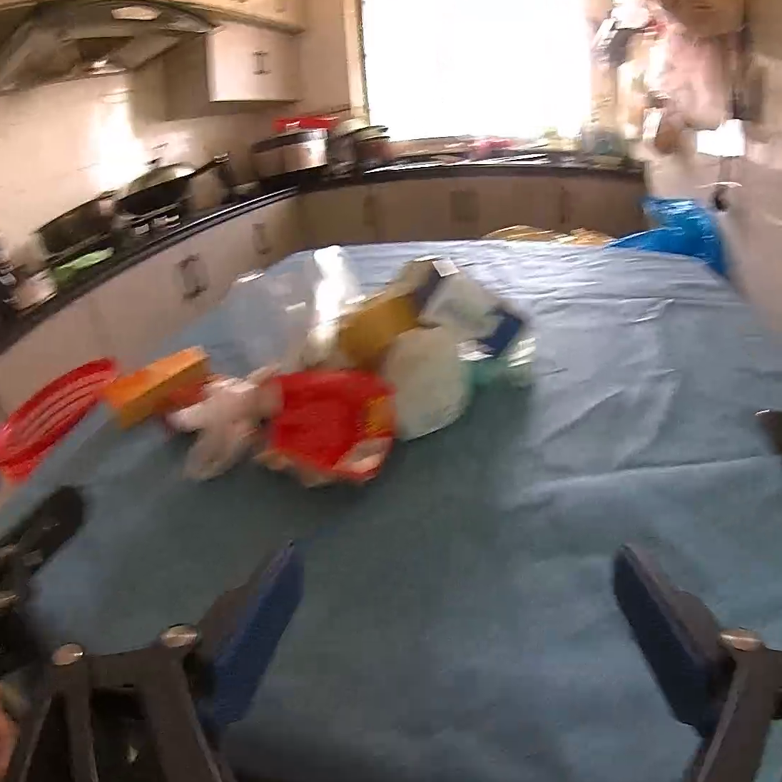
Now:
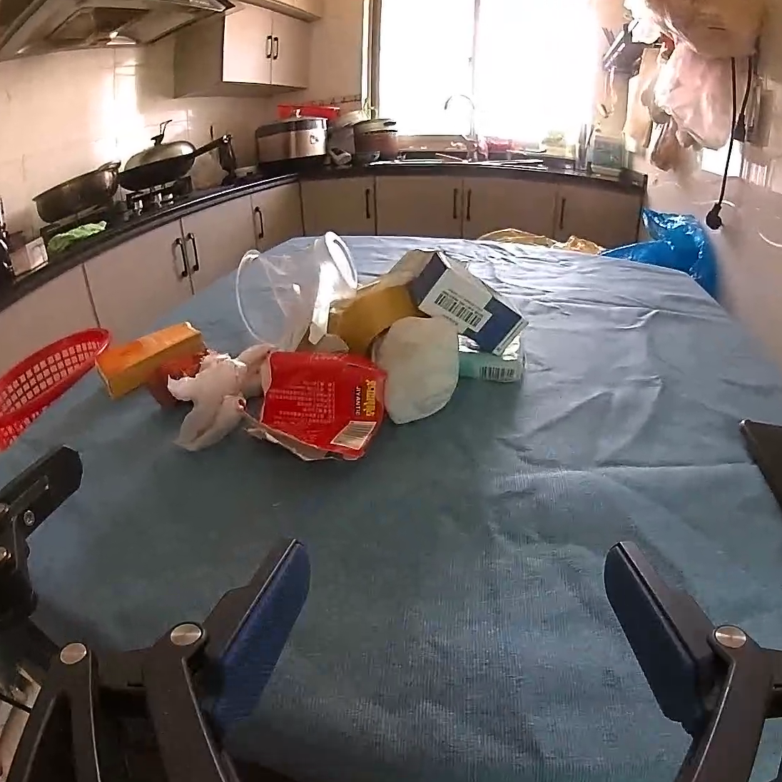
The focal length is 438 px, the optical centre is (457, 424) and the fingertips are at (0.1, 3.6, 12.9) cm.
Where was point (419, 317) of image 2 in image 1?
[422, 327]
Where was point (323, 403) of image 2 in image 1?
[332, 424]
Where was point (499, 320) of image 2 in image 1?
[506, 327]
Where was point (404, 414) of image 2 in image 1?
[414, 429]
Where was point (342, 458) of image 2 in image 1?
[353, 480]
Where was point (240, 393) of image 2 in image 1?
[249, 418]
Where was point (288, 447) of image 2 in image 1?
[298, 471]
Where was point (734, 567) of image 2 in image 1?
[760, 567]
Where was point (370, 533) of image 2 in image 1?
[385, 557]
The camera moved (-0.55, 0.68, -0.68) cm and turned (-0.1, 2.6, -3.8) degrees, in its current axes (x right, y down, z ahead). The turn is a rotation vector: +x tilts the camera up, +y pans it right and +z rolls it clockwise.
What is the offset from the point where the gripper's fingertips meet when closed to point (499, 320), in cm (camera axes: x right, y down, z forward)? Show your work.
Same point in image 1: (506, 327)
Lens distortion: small
Without the rotation = (506, 327) rotated by (0.1, -2.6, 3.8) degrees = (492, 329)
Shift in y = 329 - 320 = 9 px, too small to triangulate
Depth by eye ≈ 30.2 cm
Right of the camera ≈ 3.0 cm
Down from the camera ≈ -7.4 cm
Offset = (right, down, depth) - fingertips = (3.0, -7.4, 30.2) - (0.1, 3.6, 12.9) = (2.9, -11.0, 17.3) cm
Between the fingers? no
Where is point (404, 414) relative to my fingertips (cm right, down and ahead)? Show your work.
Same point in image 1: (414, 429)
Lens distortion: small
Without the rotation = (414, 429) rotated by (0.1, -2.6, 3.8) degrees = (394, 425)
Shift in y = 425 - 414 = 11 px
Pixels from centre = 425 - 424 = 1 px
Depth = (focal length × move down - pixels from centre × move ahead) / shift = (438 × 0.68 - 1 × (-0.68)) / 11 = (297.84 - (-0.68)) / 11 = 298.52 / 11 = 27.1 cm
Right of the camera = (x - centre x) × depth / focal length = (404 - 457) × 27.1 / 438 = -3.3 cm
Down from the camera = (y - centre y) × depth / focal length = (414 - 424) × 27.1 / 438 = -0.6 cm
Offset = (right, down, depth) - fingertips = (-3.3, -0.6, 27.1) - (0.1, 3.6, 12.9) = (-3.4, -4.2, 14.2) cm
Between the fingers? no
